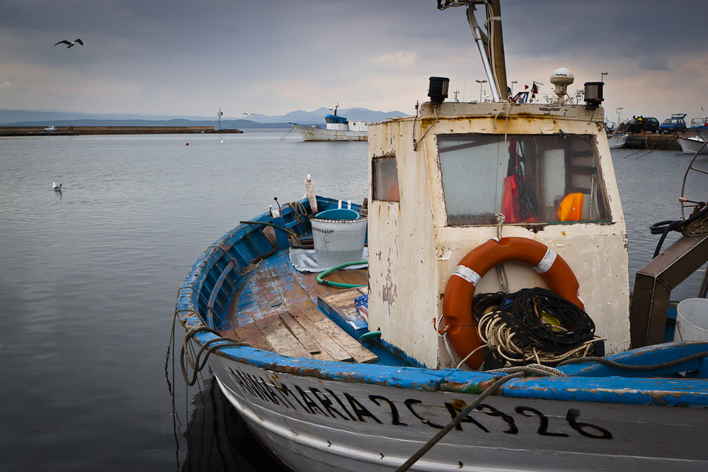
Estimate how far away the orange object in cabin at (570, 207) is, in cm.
407.0
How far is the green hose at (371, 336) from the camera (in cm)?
471.1
